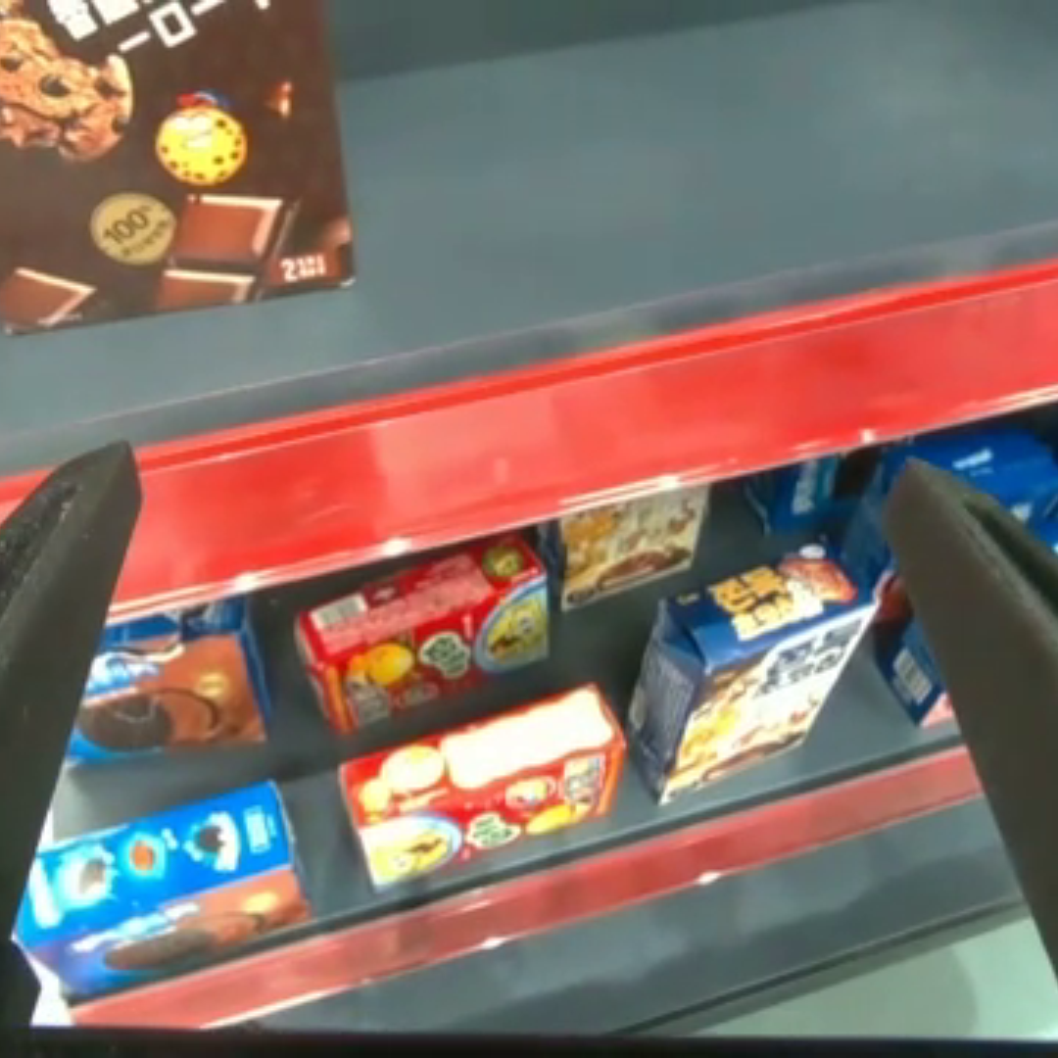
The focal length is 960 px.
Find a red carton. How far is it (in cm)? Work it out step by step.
Location: (439, 627)
Edge pixels: (311, 676), (545, 587)
Span in the image = sqrt((545 - 311)^2 + (676 - 587)^2) = 250 px
True span: about 15.8 cm
Distance = focal length * true span / span in the image = 960 * 15.8 / 250 = 60.7 cm
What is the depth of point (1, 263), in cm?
24.4
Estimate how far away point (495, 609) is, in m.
0.607
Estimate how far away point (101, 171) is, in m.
0.232
